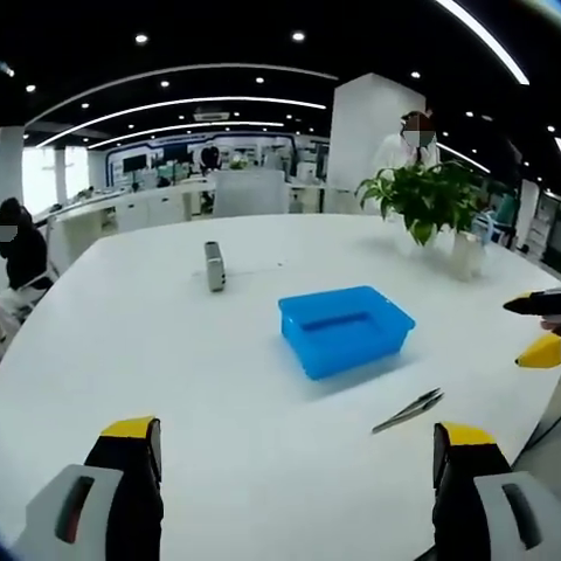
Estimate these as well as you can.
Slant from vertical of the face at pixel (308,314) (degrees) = 10
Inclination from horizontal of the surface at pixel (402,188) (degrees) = 78
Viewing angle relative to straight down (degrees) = 63
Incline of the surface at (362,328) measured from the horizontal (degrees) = 1
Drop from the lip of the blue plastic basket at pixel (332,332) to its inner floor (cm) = 4.9
